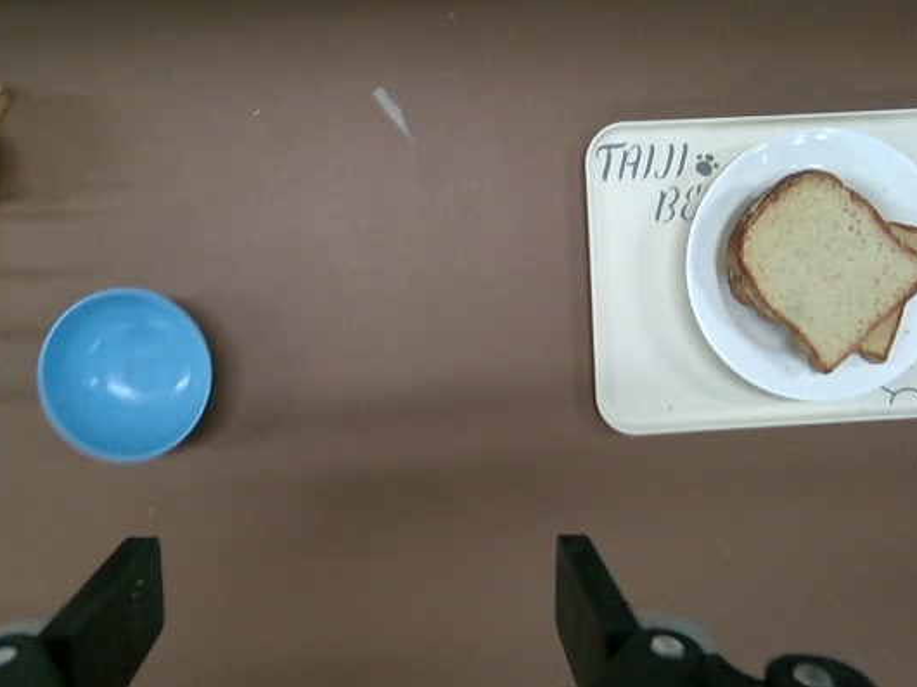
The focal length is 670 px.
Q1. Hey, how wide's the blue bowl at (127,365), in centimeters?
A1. 13.6

